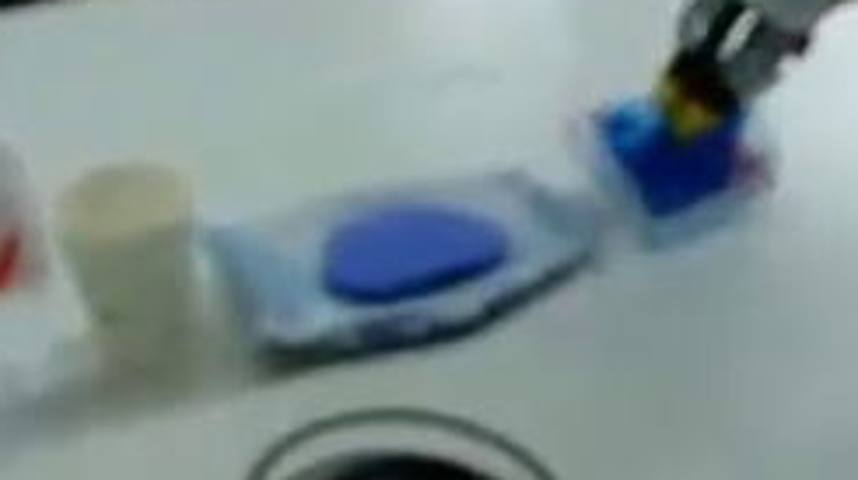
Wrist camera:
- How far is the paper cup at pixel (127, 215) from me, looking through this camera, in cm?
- Approx. 31 centimeters
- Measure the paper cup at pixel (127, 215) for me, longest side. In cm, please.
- Approx. 10 centimeters
